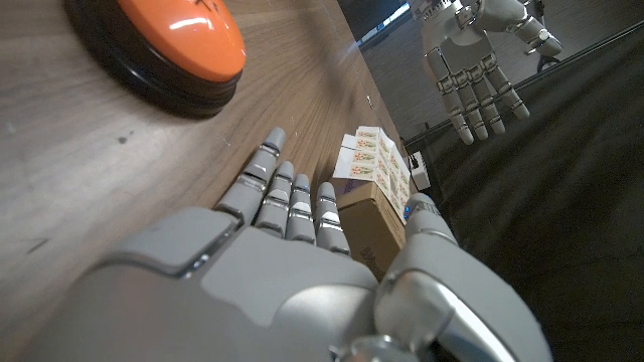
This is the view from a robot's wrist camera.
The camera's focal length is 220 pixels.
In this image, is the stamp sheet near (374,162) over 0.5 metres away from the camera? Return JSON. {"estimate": false}
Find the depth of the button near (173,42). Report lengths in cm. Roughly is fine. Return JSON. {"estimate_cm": 11}
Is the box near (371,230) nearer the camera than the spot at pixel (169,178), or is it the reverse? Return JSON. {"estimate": "spot at pixel (169,178)"}
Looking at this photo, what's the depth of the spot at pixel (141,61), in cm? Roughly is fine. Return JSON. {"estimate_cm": 11}
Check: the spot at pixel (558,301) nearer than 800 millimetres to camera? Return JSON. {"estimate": true}
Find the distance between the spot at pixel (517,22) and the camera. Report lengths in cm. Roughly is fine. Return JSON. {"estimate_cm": 31}
